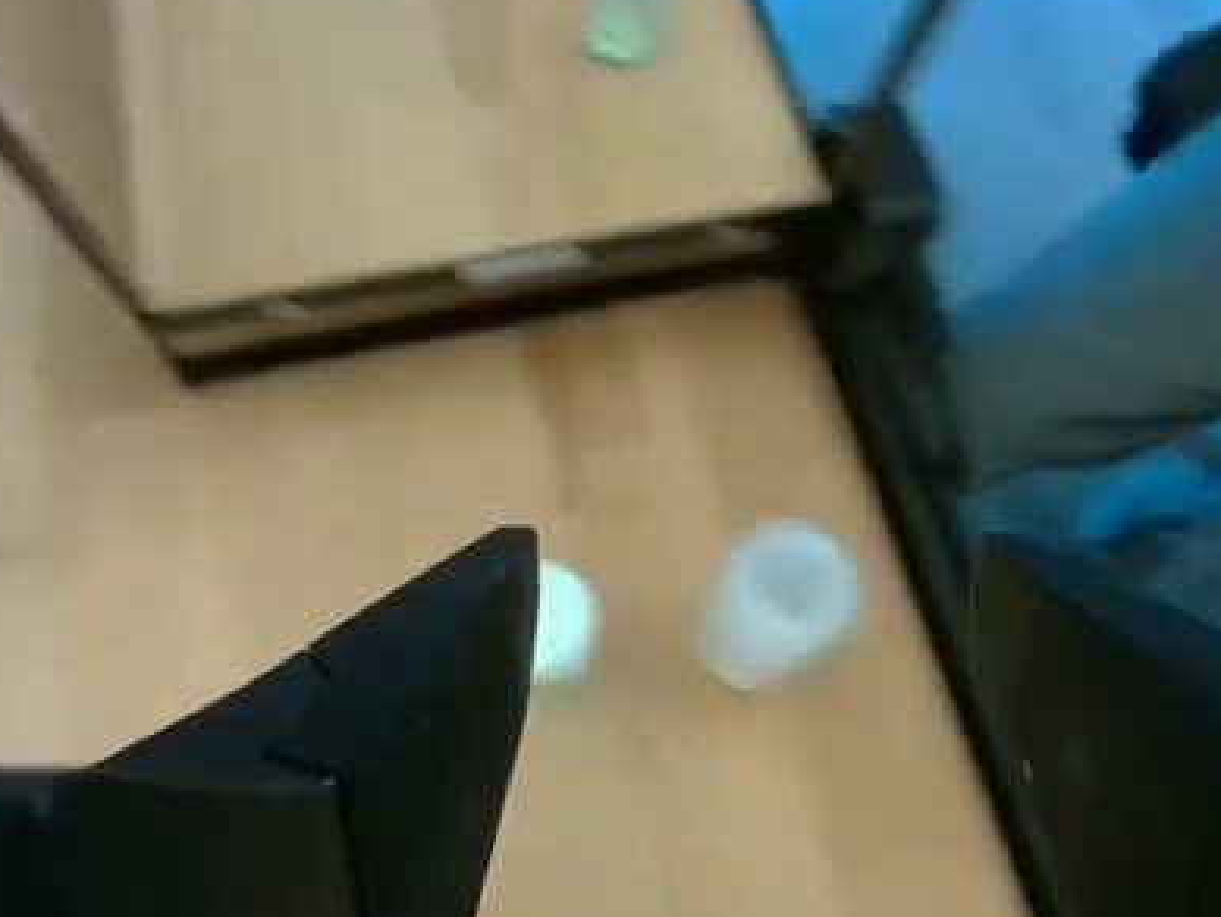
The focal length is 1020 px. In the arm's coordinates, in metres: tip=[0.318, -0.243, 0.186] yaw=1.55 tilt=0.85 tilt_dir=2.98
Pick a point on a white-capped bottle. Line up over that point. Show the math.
White-capped bottle: pixel (566, 626)
Where the gripper would land: (589, 802)
Offset right in the picture ~ -0.013 m
Offset up in the picture ~ 0.031 m
Picture right, in the arm's axes = (cos(yaw), sin(yaw)) = (cos(1.55), sin(1.55)) = (0.021, 1.000)
Picture up, in the arm's axes = (-sin(yaw), cos(yaw)) = (-1.000, 0.021)
Move = offset right * picture right + offset up * picture up = -0.013 * (0.021, 1.000) + 0.031 * (-1.000, 0.021) = (-0.031, -0.012) m
Target = tip + move = (0.318, -0.243) + (-0.031, -0.012) = (0.287, -0.255) m
Length of the move = sqrt((-0.031)**2 + (-0.012)**2) = 0.033 m
Already lined up (within 0.02 m)? 0.033 >= 0.02, so no
